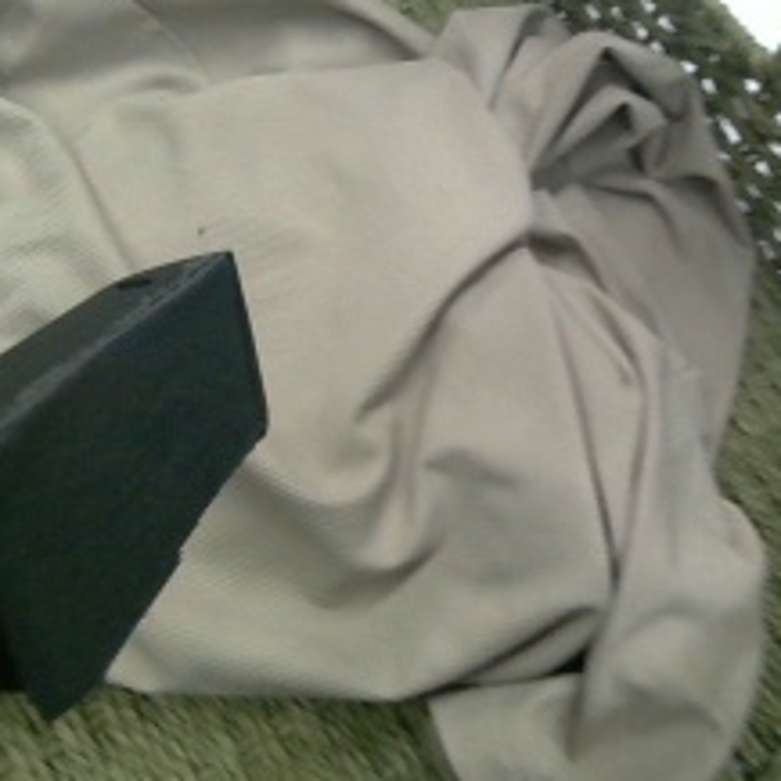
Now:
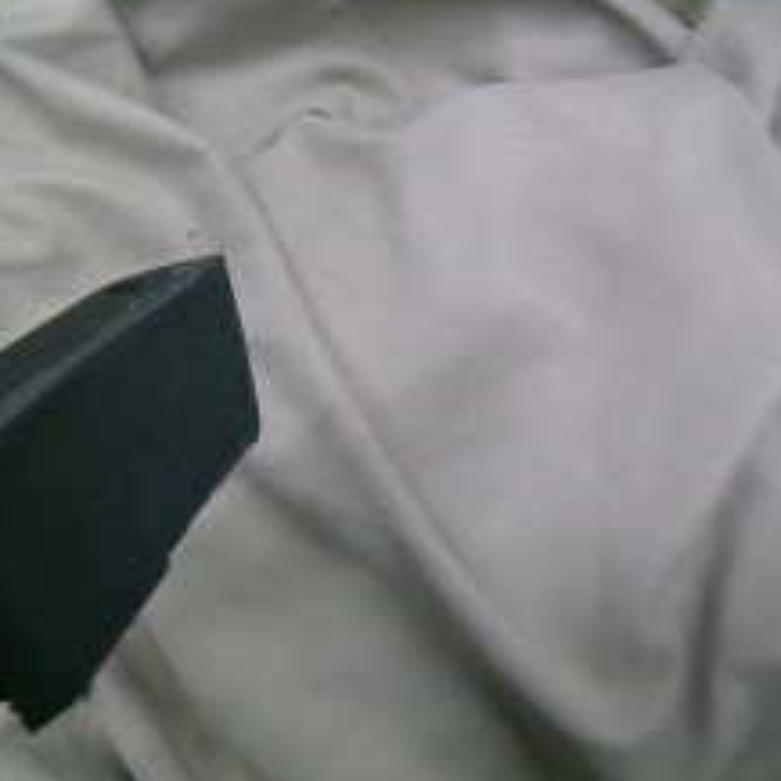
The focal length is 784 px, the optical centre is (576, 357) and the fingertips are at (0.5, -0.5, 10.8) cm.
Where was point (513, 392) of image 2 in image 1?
[269, 276]
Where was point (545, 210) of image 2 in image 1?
[302, 154]
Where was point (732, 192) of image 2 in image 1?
[448, 138]
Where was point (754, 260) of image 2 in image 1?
[459, 182]
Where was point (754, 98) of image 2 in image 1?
[475, 80]
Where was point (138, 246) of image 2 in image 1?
out of view
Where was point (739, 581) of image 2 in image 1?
[436, 397]
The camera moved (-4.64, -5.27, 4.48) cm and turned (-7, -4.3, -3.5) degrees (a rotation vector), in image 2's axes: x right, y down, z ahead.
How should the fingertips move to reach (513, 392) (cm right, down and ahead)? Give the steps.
In image 1: (269, 276)
Lens distortion: small
Corrected for the turn = (269, 276) rotated by (7, 4.3, 3.5) degrees = (338, 164)
Disparity in y = 164 − 392 = -228 px
Pixels from centre = 164 − 357 = -193 px
Depth = (focal length × move down − pixels from centre × move ahead) ÷ disparity = (784 × (-5.27) − (-193) × 4.48) ÷ (-228) = (-4131.68 − (-864.64)) ÷ (-228) = -3267.04 ÷ (-228) = 14.3 cm
Right of the camera = (x − centre x) × depth ÷ focal length = (513 − 576) × 14.3 ÷ 784 = -1.1 cm
Down from the camera = (y − centre y) × depth ÷ focal length = (392 − 357) × 14.3 ÷ 784 = 0.6 cm
From the fingertips = (right, down, depth) − fingertips = (-1.1, 0.6, 14.3) − (0.5, -0.5, 10.8) = (-1.6, 1.1, 3.5) cm
Between the fingers? no
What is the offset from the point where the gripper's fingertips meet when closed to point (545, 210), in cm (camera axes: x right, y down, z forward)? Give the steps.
In image 1: (302, 154)
Lens distortion: small
Corrected for the turn = (302, 154) rotated by (7, 4.3, 3.5) degrees = (373, 39)
Disparity in x = 373 − 545 = -172 px
Pixels from centre = 373 − 576 = -203 px
Depth = (focal length × move right − pixels from centre × move ahead) ÷ disparity = (784 × (-4.64) − (-203) × 4.48) ÷ (-172) = (-3637.76 − (-909.44)) ÷ (-172) = -2728.32 ÷ (-172) = 15.9 cm
Right of the camera = (x − centre x) × depth ÷ focal length = (545 − 576) × 15.9 ÷ 784 = -0.6 cm
Down from the camera = (y − centre y) × depth ÷ focal length = (210 − 357) × 15.9 ÷ 784 = -3.0 cm
From the fingertips = (right, down, depth) − fingertips = (-0.6, -3.0, 15.9) − (0.5, -0.5, 10.8) = (-1.1, -2.5, 5.1) cm
Between the fingers? no
